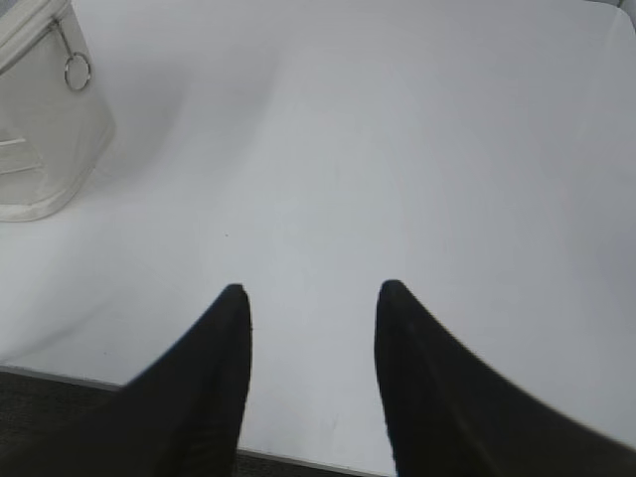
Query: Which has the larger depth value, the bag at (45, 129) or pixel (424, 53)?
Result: I think pixel (424, 53).
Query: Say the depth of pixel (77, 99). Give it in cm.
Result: Looks like 38.8 centimeters.
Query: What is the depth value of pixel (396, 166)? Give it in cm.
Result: Depth: 41.9 centimeters.
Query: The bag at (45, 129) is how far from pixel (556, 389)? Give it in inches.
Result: Somewhere around 15.4 inches.
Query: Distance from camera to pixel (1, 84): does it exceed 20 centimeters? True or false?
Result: True
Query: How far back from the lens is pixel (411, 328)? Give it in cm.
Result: Estimated at 9.3 centimeters.
